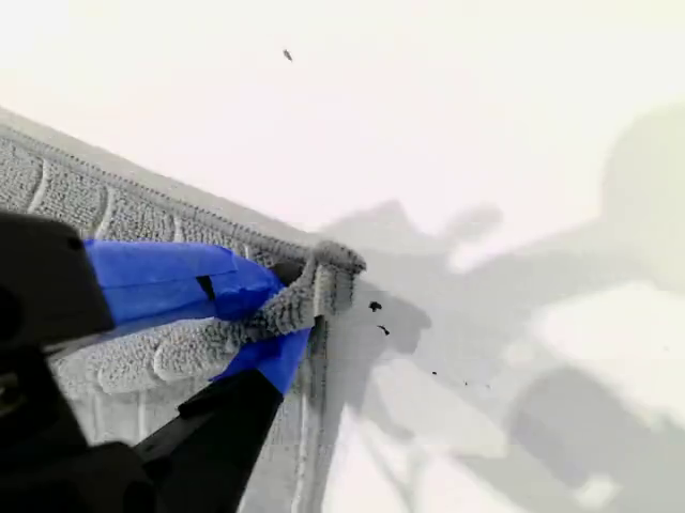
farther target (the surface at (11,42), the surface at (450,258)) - the surface at (11,42)
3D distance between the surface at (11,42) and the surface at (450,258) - 15 cm
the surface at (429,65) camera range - 11 cm
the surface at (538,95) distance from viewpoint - 11 cm
